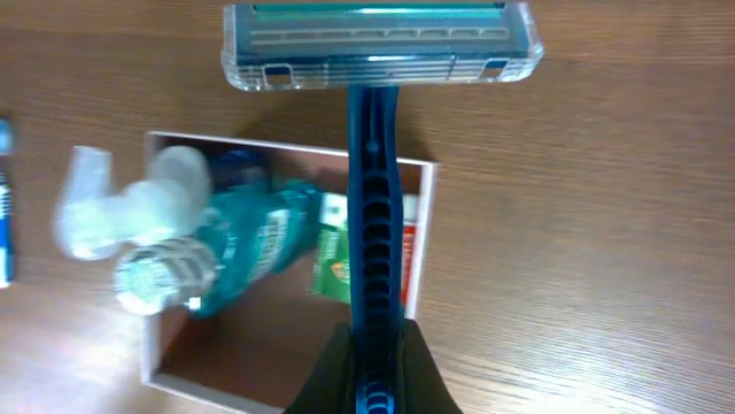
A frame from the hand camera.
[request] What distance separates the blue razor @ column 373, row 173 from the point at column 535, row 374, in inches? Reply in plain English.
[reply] Straight-line distance, the blue razor @ column 373, row 173 to the point at column 535, row 374: 12.1 inches.
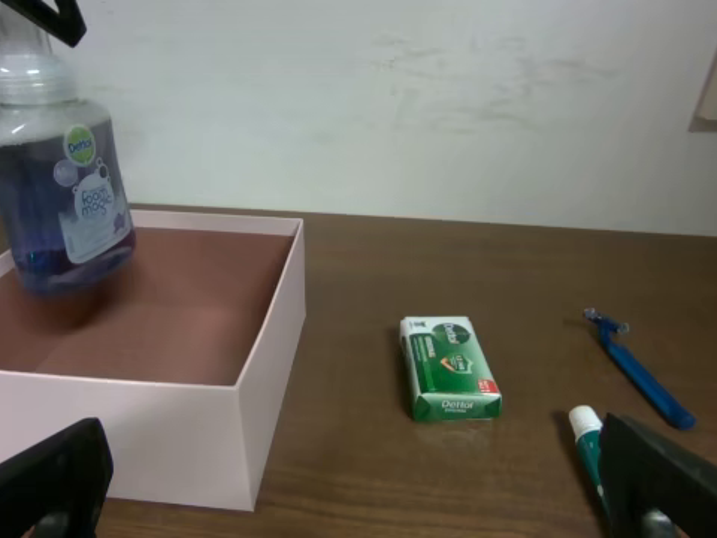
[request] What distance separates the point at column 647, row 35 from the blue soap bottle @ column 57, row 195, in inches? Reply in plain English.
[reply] Straight-line distance, the point at column 647, row 35 to the blue soap bottle @ column 57, row 195: 22.4 inches.
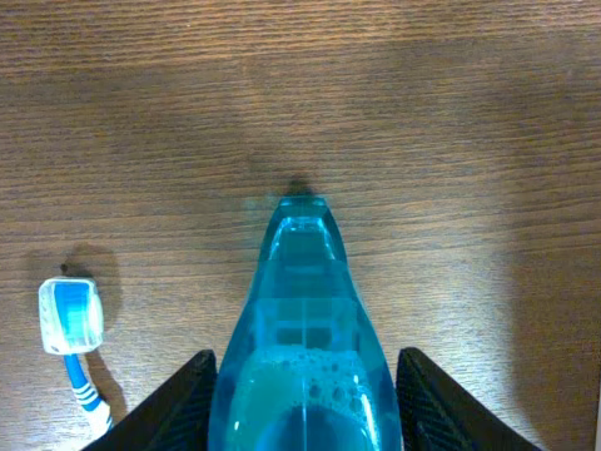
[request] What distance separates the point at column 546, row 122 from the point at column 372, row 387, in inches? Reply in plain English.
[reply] Straight-line distance, the point at column 546, row 122 to the point at column 372, row 387: 6.8 inches.
